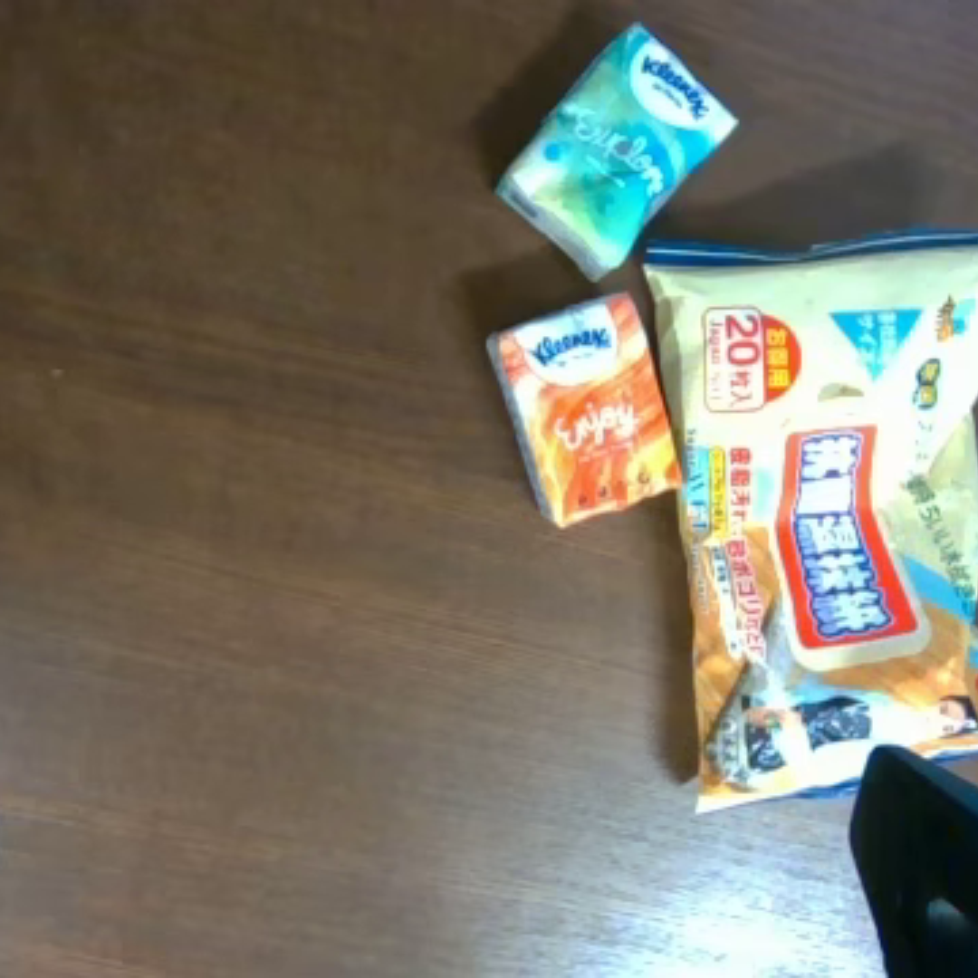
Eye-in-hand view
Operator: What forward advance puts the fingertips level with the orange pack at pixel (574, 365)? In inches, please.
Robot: about 9.0 in
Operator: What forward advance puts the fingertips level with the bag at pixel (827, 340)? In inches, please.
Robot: about 9.4 in
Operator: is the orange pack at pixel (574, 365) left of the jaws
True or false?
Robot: false
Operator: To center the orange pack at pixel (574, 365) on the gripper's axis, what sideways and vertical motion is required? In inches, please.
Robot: right 2.0 in, down 1.0 in
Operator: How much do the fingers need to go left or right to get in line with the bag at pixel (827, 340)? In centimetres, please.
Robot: right 14.4 cm
